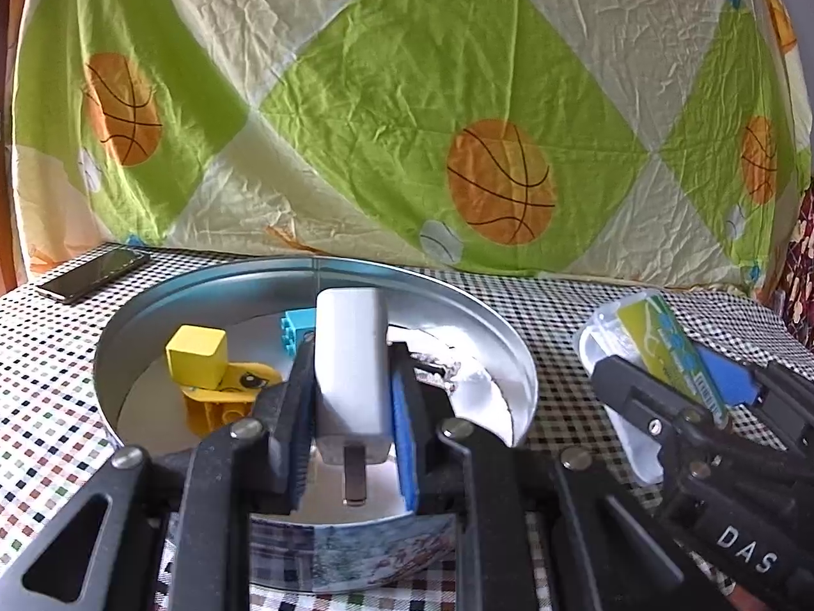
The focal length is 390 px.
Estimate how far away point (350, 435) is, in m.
0.092
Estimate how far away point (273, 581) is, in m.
0.120
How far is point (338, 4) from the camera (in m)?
0.393
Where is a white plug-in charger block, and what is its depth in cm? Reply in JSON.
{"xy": [350, 338], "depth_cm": 10.9}
